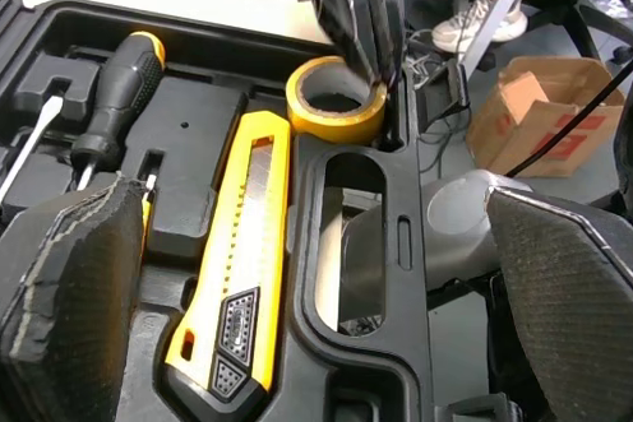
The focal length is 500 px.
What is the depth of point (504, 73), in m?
1.11
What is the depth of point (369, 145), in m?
0.23
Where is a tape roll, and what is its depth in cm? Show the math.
Location: (323, 83)
Edges: (286, 86), (383, 112)
Size in pixels = √((383 − 286)² + (112 − 86)²) = 100 px
Physical size ≈ 4.7 cm
Distance from the camera = focal length × physical size / size in pixels = 500 × 4.7 / 100 = 23.5 cm
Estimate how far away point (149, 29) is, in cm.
24.8
